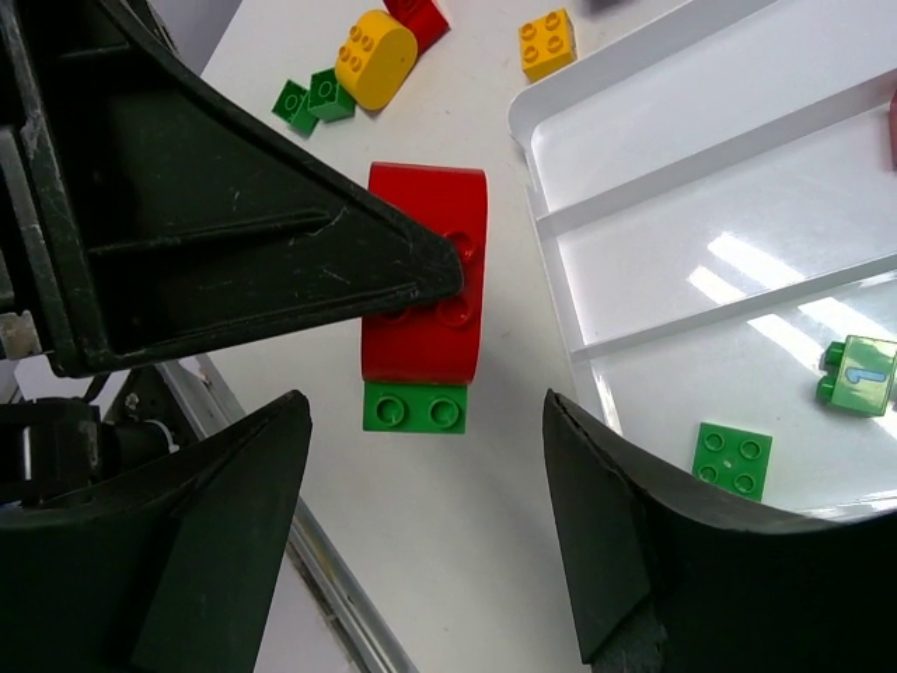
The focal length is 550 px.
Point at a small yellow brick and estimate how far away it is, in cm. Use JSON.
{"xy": [547, 38], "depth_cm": 34.2}
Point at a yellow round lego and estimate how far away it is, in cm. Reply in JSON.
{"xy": [379, 55], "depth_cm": 39.5}
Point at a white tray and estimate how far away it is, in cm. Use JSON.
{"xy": [715, 189], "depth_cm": 29.8}
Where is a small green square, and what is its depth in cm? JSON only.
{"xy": [730, 454], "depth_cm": 26.1}
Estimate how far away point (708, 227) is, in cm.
29.8
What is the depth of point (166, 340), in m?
0.119
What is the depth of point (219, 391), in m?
0.492
